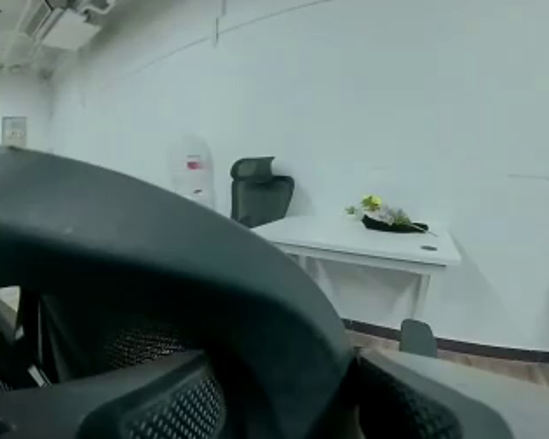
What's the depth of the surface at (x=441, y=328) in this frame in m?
~1.55 m.
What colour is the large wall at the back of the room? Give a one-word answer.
White
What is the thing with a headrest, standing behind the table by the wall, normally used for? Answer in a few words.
Sitting on
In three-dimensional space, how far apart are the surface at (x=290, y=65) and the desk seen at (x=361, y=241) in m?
~1.38 m.
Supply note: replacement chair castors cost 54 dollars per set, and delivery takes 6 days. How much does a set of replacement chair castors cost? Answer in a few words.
54 dollars
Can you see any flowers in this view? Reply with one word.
Yes
